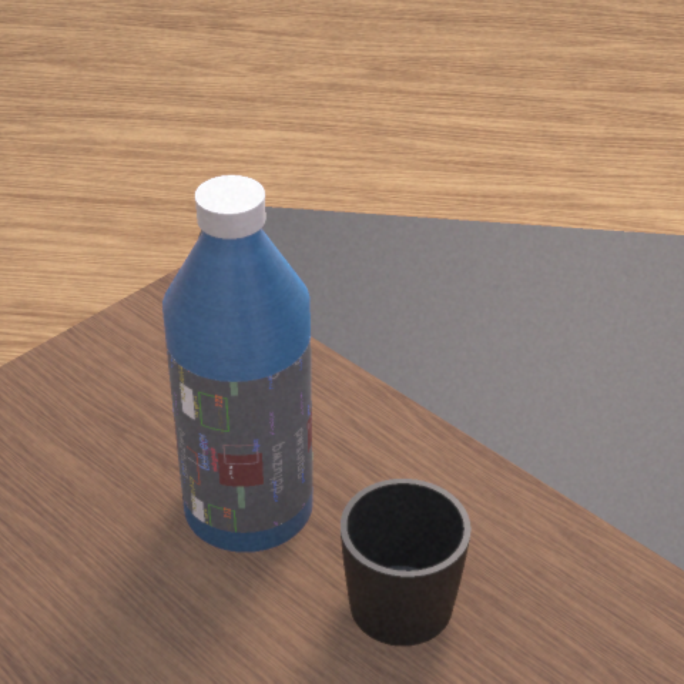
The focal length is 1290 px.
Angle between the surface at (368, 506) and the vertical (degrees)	3 deg
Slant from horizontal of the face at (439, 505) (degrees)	87 deg
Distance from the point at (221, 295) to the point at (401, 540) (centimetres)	16.1 centimetres
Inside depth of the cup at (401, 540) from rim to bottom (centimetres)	5.5 centimetres
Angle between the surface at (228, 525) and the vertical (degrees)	0 deg
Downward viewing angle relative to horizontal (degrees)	40 deg
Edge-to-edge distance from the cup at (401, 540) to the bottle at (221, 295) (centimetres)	3.9 centimetres
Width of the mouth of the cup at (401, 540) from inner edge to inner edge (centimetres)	5.4 centimetres
